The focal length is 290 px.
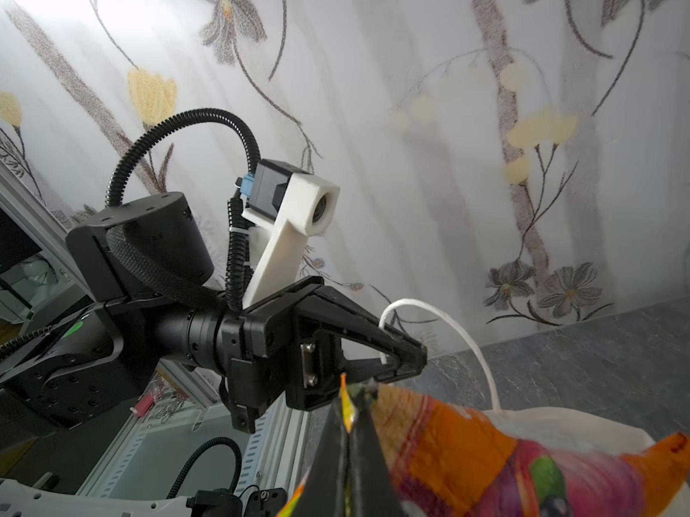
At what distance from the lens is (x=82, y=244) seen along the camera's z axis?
183mm

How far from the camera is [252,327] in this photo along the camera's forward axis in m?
0.165

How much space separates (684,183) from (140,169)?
82.3cm

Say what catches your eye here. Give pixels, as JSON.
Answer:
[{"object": "bright glare", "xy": [120, 9]}]

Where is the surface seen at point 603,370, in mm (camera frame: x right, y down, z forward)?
(381, 155, 431)

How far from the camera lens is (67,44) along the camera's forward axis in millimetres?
395

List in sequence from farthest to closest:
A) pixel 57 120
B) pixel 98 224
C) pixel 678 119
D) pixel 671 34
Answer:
pixel 57 120
pixel 678 119
pixel 671 34
pixel 98 224

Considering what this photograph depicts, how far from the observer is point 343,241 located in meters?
0.514

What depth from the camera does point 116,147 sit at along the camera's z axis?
1.508 feet

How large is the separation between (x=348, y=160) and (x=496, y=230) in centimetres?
26.4

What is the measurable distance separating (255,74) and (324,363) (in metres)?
0.377

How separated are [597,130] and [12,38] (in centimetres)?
80.9

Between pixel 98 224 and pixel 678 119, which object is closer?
pixel 98 224

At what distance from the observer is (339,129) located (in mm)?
420

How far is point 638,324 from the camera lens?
18.02 inches

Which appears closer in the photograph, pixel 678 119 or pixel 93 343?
pixel 93 343

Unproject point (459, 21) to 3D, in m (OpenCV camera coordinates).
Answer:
(0.139, -0.272, 0.346)

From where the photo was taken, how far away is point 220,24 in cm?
36.9
